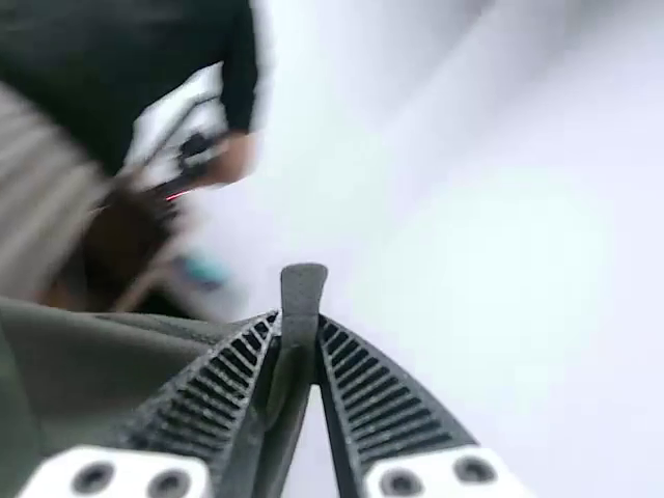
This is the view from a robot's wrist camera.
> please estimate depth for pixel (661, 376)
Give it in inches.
22.8 in
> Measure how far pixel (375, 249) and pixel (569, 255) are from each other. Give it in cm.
52.0 cm
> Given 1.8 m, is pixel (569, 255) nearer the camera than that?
yes
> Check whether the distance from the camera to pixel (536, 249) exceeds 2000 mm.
no
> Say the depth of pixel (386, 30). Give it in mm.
1653 mm
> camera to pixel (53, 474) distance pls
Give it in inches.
2.8 in
